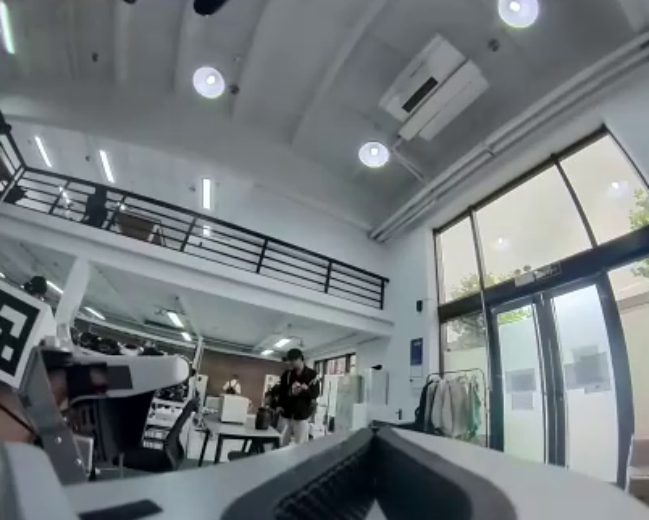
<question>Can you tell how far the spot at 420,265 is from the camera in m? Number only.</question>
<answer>4.49</answer>
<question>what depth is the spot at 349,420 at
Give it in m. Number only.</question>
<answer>4.10</answer>
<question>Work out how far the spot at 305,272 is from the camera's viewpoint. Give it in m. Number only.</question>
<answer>4.81</answer>
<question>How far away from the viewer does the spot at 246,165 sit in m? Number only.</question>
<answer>5.23</answer>
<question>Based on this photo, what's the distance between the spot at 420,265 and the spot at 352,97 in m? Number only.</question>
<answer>3.51</answer>
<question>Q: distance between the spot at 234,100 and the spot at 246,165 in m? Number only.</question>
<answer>1.45</answer>
